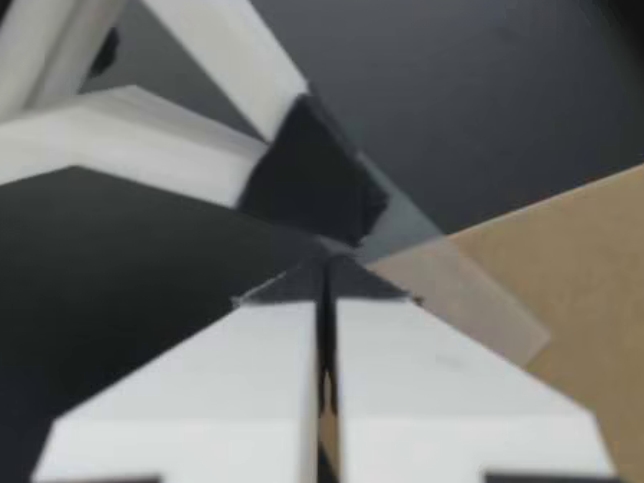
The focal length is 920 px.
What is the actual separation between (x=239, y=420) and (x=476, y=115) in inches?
11.73

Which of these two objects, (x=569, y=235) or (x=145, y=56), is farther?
(x=145, y=56)

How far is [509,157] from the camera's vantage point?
34.5cm

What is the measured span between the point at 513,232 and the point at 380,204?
0.033m

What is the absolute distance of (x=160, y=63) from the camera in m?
0.351

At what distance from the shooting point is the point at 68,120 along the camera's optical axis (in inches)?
6.74

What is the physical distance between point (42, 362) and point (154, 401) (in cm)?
23.9

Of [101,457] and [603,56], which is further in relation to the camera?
[603,56]

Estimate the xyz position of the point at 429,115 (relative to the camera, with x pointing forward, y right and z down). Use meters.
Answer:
(0.350, 0.040, -0.048)

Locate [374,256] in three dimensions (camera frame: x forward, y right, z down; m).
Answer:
(0.185, 0.011, 0.003)

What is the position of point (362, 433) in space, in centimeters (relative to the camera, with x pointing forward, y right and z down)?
(6.5, 0.3, 1.4)

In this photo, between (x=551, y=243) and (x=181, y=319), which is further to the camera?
(x=181, y=319)

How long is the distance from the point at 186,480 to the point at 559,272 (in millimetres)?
144

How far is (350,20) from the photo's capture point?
0.366 metres

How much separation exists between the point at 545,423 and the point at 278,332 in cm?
3.3

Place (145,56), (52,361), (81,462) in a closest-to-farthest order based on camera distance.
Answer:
(81,462) < (52,361) < (145,56)

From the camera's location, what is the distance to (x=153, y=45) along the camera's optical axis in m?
0.354

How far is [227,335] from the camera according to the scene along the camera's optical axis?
0.297ft

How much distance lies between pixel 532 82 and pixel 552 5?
4.0cm

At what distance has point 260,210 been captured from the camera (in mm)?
180

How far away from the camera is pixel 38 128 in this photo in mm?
171

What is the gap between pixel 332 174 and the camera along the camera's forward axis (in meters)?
0.178

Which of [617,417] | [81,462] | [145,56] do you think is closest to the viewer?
[81,462]
